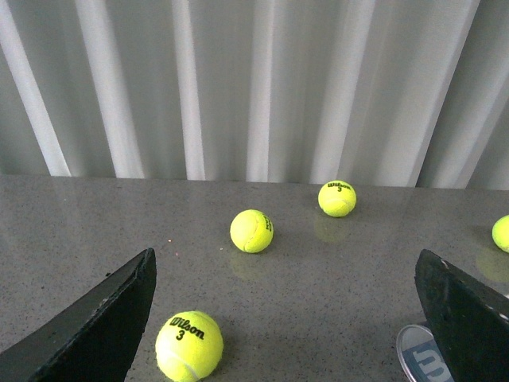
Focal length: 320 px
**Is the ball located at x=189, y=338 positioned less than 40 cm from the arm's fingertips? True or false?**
true

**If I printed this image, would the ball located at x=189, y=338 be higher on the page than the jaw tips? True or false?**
false

